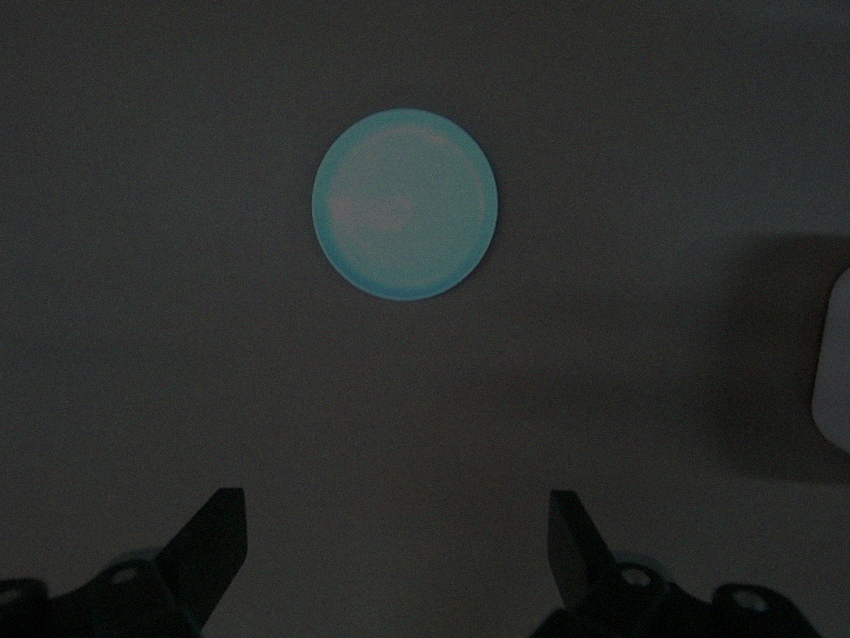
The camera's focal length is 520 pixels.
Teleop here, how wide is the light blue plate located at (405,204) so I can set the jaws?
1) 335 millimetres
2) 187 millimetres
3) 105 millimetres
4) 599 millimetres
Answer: 2)
